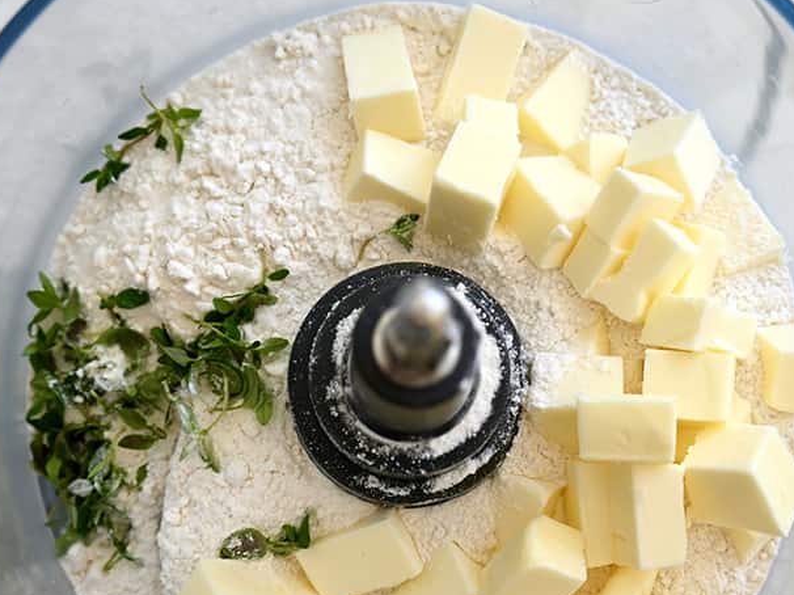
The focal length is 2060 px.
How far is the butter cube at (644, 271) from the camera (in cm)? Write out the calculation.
Edge pixels: (681, 229), (613, 315)
Real size ≈ 2.2 cm
Size in pixels = √((681 − 613)² + (315 − 229)²) = 110 px
Depth = focal length × real size ÷ size in pixels = 2060 × 2.2 ÷ 110 = 41.2 cm
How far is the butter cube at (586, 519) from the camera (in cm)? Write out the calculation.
Edge pixels: (584, 460), (592, 568)
Real size ≈ 2.1 cm
Size in pixels = √((592 − 584)² + (568 − 460)²) = 108 px
Depth = focal length × real size ÷ size in pixels = 2060 × 2.1 ÷ 108 = 40.1 cm
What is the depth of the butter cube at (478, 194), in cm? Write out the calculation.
Edge pixels: (495, 131), (454, 247)
Real size ≈ 2.4 cm
Size in pixels = √((495 − 454)² + (247 − 131)²) = 123 px
Depth = focal length × real size ÷ size in pixels = 2060 × 2.4 ÷ 123 = 40.2 cm
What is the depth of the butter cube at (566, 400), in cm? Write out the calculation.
Edge pixels: (617, 356), (550, 441)
Real size ≈ 2.2 cm
Size in pixels = √((617 − 550)² + (441 − 356)²) = 108 px
Depth = focal length × real size ÷ size in pixels = 2060 × 2.2 ÷ 108 = 42.0 cm
